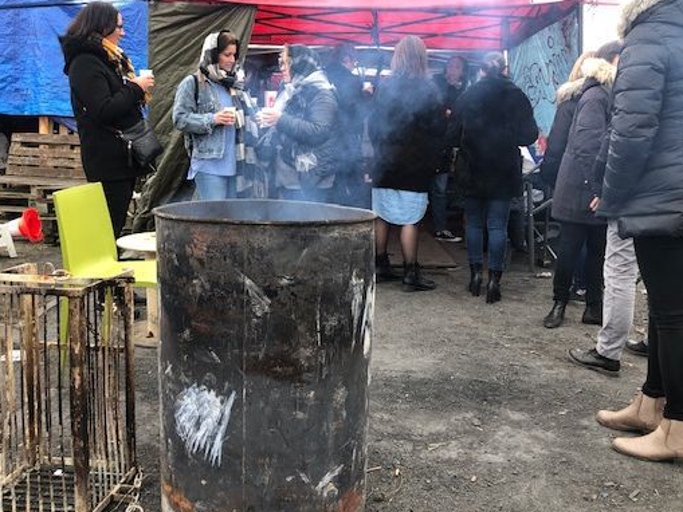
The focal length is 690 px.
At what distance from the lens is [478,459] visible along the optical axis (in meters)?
3.01

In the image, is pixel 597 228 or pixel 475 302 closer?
pixel 597 228

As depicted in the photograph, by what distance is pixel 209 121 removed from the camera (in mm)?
5035

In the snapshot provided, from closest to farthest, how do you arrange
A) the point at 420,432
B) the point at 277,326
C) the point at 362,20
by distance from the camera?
the point at 277,326 < the point at 420,432 < the point at 362,20

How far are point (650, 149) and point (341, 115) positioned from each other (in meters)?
3.31

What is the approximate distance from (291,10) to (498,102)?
361 centimetres

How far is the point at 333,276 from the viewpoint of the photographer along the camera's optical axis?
2.16m

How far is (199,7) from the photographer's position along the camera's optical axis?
6.38m

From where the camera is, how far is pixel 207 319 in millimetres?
2167

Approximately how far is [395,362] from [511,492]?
5.01 ft

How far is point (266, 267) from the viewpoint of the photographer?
6.87 ft

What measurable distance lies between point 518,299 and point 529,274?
0.99m

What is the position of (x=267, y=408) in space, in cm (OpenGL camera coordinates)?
(-23, -48, -218)

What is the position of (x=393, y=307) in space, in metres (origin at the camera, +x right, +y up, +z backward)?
(0.41, -0.41, -5.44)

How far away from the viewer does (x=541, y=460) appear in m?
3.01

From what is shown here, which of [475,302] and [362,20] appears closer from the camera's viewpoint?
[475,302]

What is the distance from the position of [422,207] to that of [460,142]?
2.07 feet

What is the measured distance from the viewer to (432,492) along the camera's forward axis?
2.74 metres

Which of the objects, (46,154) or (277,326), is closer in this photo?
(277,326)

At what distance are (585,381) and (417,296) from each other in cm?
204

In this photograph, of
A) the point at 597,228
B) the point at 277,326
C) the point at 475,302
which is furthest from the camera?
the point at 475,302

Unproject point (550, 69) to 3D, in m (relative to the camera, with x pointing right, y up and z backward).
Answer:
(2.26, 2.02, -7.46)

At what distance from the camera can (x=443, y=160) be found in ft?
20.7
